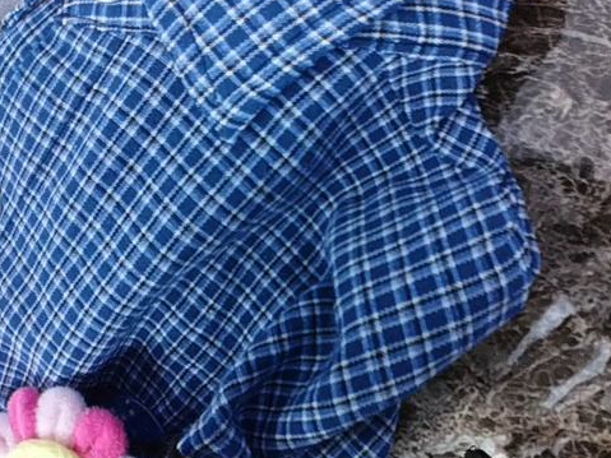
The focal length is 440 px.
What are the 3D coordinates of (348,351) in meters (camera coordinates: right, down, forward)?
(0.009, 0.026, 0.090)

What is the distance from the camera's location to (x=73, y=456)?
0.099m

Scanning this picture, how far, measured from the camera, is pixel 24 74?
102 mm

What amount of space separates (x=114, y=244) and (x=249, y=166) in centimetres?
4.0

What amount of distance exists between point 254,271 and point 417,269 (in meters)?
0.046

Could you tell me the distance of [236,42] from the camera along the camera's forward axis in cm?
8.8

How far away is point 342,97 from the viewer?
0.309 ft

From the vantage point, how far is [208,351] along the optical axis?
0.394 feet

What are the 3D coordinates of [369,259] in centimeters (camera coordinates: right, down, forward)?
(1.4, 0.7, 9.4)

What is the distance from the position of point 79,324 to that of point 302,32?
0.093m

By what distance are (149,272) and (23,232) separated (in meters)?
0.044

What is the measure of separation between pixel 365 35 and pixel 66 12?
3.16 inches

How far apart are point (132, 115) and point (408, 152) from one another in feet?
0.220

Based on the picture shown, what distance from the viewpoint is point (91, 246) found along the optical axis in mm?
104

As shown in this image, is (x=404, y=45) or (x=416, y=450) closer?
(x=404, y=45)

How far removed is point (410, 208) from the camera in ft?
0.313

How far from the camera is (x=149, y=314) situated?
11.6 centimetres

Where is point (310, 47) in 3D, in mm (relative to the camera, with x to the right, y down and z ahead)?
(1, -38, 86)

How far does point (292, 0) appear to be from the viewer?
0.280 ft

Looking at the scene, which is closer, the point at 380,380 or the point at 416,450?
the point at 380,380
